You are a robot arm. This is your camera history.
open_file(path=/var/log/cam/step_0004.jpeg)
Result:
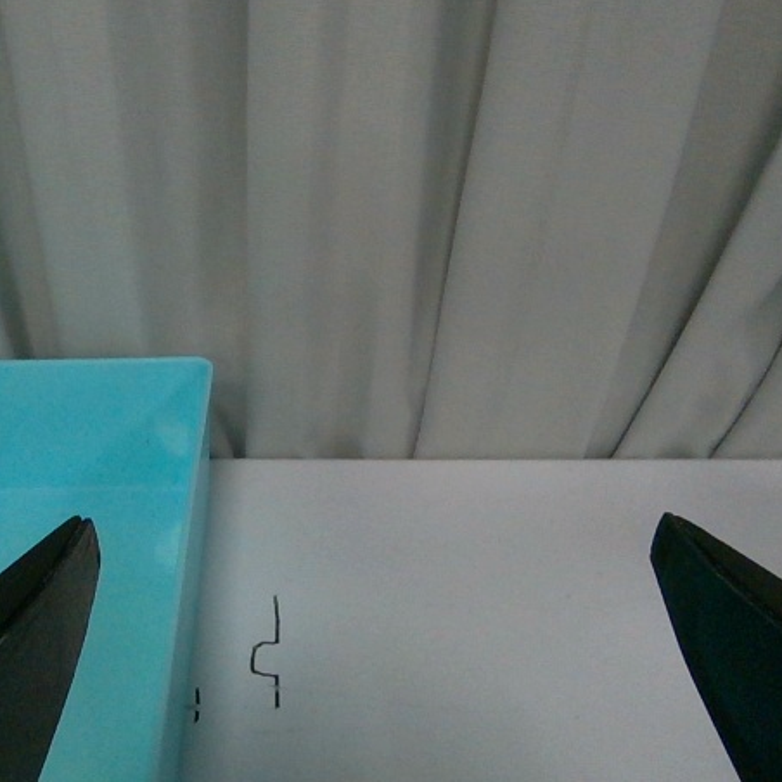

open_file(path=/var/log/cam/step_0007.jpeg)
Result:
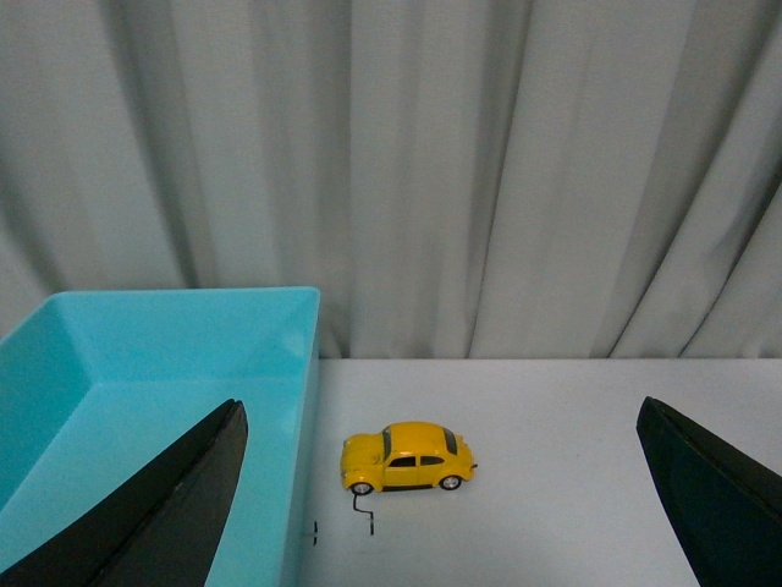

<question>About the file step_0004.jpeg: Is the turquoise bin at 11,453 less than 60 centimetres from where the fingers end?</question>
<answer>Yes</answer>
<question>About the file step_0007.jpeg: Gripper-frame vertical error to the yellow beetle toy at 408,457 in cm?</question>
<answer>Down by 22.1 centimetres</answer>
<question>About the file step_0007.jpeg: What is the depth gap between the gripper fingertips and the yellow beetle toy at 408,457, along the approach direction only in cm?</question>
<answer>18.5 centimetres</answer>
